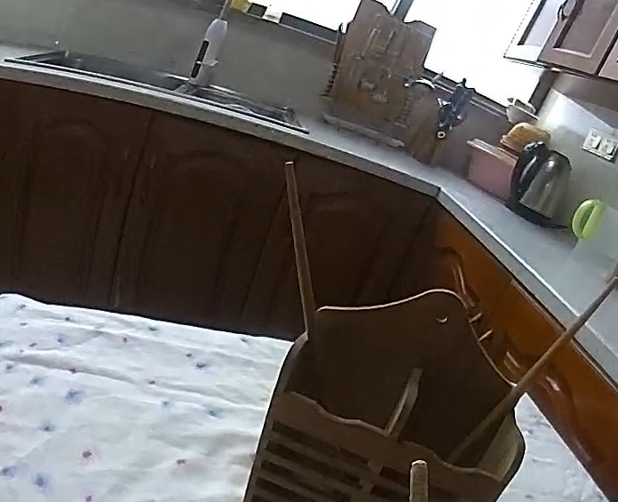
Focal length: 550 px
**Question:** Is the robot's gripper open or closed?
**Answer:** No gripper can be clearly made out in the photo, so its state can't be told.

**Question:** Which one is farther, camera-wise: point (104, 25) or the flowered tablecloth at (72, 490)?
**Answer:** Point (104, 25) is the farther one.

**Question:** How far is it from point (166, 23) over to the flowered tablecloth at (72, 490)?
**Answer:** The distance is about 166 centimeters.

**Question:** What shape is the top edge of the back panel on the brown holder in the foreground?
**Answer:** It is wavy, curving up to a rounded hump.

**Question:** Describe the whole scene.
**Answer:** This is a tilted view of a kitchen with dark wooden cabinets under a light countertop that holds a sink, an electric kettle and other kitchen items. In the foreground, a brown holder with thin sticks in it stands by a white cloth with small red and blue markings. Bright light comes in through the windows at the back.

